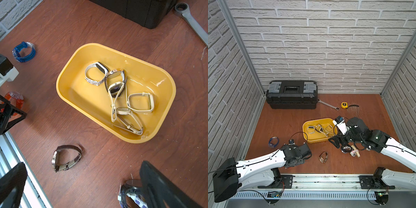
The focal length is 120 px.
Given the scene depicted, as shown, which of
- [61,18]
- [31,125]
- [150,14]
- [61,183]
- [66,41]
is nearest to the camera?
[61,183]

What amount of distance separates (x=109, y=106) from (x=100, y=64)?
0.374 ft

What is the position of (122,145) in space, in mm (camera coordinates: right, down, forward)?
(42, 91, 288)

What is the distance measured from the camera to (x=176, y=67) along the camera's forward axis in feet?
1.116

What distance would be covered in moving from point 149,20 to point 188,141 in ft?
1.012

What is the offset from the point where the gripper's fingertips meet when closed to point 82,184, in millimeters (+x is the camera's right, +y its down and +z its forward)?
(-34, 124, 172)

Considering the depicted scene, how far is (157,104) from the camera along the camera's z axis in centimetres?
30.3

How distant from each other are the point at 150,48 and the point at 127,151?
0.275 meters

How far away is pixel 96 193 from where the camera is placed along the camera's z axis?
0.859 feet

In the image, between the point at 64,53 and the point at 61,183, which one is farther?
the point at 64,53

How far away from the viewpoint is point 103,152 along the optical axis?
0.936ft

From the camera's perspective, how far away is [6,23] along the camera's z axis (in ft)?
1.496

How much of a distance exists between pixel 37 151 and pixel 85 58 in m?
0.274

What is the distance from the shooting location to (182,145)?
0.287 metres

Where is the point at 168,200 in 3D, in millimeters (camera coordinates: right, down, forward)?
(35, 50, 72)

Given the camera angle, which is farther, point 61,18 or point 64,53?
point 61,18

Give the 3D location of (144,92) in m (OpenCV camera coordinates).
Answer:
(0.096, -0.026, 0.310)

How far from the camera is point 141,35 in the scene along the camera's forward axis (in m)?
0.374

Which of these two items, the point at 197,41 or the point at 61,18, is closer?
the point at 197,41

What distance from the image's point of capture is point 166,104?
25.4 cm

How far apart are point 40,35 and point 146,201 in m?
0.516

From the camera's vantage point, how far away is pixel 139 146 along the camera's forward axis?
0.287 m

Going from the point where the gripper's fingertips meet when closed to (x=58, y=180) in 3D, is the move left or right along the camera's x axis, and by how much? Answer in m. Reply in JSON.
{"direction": "left", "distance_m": 0.094}

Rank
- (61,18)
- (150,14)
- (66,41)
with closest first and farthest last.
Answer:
(150,14) < (66,41) < (61,18)

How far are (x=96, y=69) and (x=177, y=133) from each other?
9.83 inches

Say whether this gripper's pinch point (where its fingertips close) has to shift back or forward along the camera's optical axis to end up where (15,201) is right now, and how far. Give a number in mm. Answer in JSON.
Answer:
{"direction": "back", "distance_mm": 22}

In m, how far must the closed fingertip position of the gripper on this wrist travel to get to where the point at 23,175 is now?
0.049
